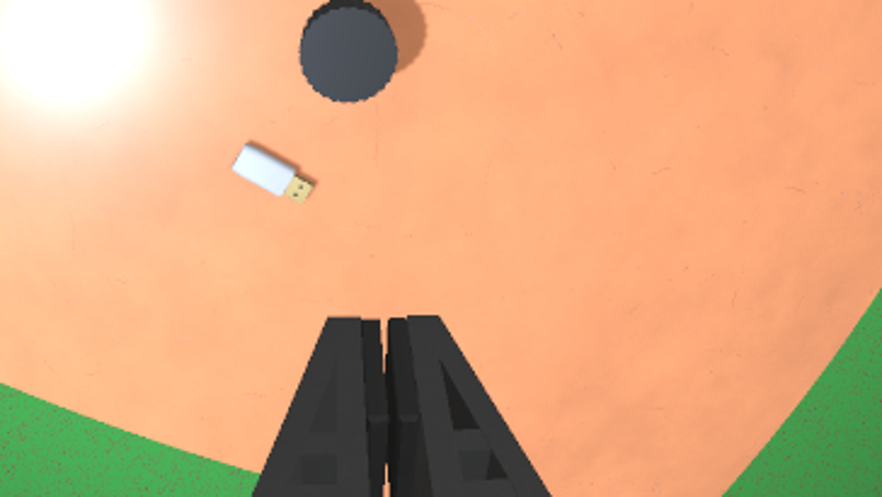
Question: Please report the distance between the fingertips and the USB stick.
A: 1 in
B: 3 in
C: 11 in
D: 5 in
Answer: C

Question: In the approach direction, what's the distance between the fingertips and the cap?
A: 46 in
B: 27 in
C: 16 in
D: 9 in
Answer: D

